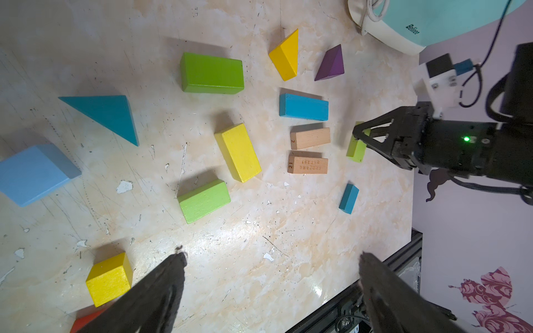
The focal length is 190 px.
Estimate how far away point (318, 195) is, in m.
0.330
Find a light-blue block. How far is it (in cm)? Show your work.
Location: (297, 106)
Edges: (302, 118), (305, 97)
Span in pixels = sqrt((305 - 302)^2 + (118 - 97)^2) = 21 px
Physical span ≈ 3.0 cm
Depth = focal length * physical span / span in pixels = 190 * 3.0 / 21 = 27.1 cm
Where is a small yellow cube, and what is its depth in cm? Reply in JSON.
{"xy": [110, 278], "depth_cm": 16.0}
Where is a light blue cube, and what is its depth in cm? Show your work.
Location: (352, 191)
Edges: (344, 211), (353, 185)
Span in pixels = sqrt((353 - 344)^2 + (211 - 185)^2) = 28 px
Physical span ≈ 5.1 cm
Depth = focal length * physical span / span in pixels = 190 * 5.1 / 28 = 34.6 cm
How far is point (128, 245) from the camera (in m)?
0.186
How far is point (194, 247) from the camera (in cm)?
22.0
